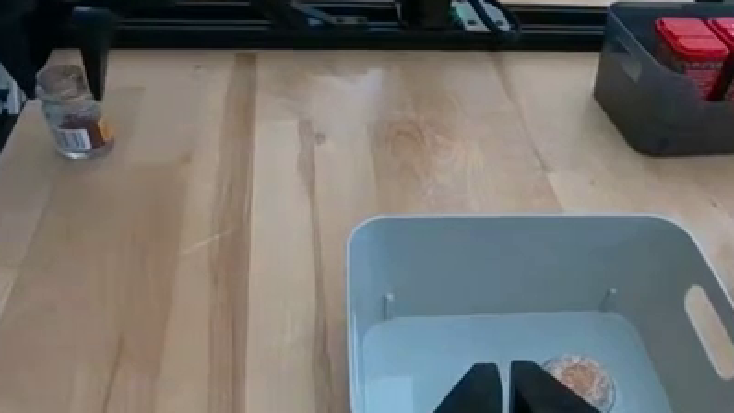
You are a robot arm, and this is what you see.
Input: Moving the jar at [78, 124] horizontally to reach the grey bin at [474, 288]: right or left?
Output: right
Input: Does the jar measure narrower than 8.5 centimetres? True or false?
Output: True
Input: Judging by the image, which way, down or up, should the grey bin at [474, 288] go to reach the jar?
Output: up
